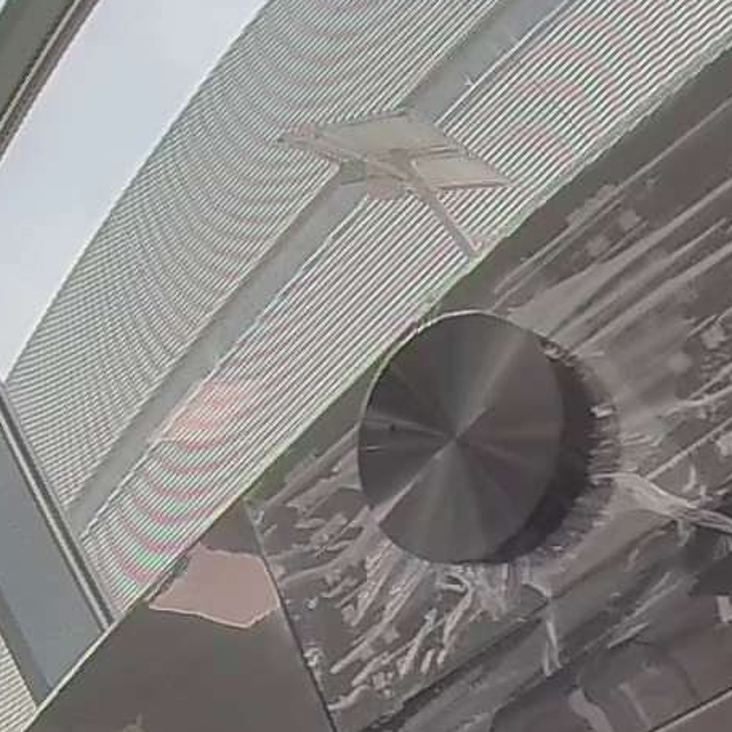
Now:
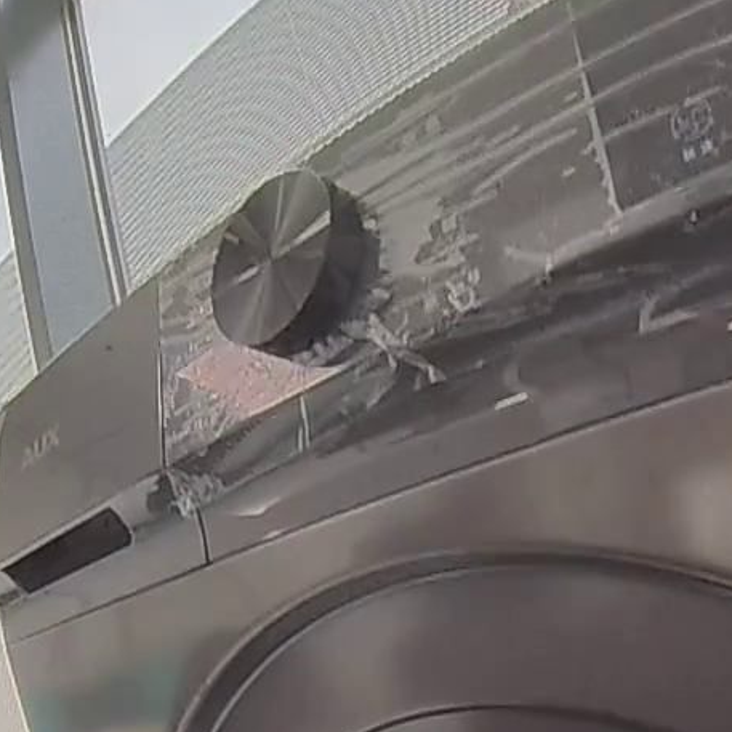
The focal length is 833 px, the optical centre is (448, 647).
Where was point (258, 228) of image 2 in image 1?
[419, 406]
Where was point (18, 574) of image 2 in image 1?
out of view
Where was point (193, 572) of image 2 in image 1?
out of view
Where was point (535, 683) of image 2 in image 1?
out of view
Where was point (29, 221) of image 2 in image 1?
out of view
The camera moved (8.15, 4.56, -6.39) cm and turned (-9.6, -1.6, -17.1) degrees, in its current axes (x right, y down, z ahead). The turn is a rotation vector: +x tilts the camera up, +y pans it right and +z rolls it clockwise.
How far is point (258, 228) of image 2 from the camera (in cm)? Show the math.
Match in image 1: (419, 406)
Lens distortion: too large to triangulate
Depth by eye ≈ 24.7 cm
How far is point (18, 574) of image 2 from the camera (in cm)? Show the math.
Match in image 1: out of view, so can't triangulate
Depth by eye ≈ 39.7 cm
